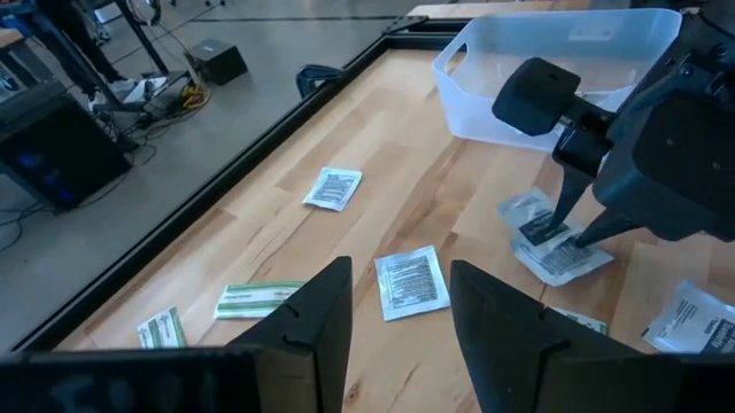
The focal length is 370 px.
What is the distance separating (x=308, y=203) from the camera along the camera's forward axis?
39.5 centimetres

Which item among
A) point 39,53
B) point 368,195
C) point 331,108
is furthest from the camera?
point 39,53

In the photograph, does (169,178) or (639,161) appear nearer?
(639,161)

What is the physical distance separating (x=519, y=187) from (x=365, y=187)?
15.1cm

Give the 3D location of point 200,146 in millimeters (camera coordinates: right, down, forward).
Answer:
(-1078, -401, 2344)

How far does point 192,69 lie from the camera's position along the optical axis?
3081 mm

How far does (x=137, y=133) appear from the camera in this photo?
270.9cm

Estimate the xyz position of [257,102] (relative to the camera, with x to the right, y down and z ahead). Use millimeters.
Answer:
(-783, -742, 2574)

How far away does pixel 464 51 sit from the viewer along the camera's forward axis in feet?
1.680

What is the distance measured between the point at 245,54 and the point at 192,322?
3.457 meters

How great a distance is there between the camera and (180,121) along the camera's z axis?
2.677m

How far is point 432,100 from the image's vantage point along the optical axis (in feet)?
1.569

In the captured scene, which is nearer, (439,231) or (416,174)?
(439,231)

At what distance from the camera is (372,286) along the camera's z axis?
0.305 meters

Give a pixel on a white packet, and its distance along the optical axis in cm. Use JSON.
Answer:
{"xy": [410, 279], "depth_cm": 29.8}

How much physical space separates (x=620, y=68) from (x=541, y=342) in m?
0.470

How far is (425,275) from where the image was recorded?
29.7cm

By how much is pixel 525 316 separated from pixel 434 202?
286 mm
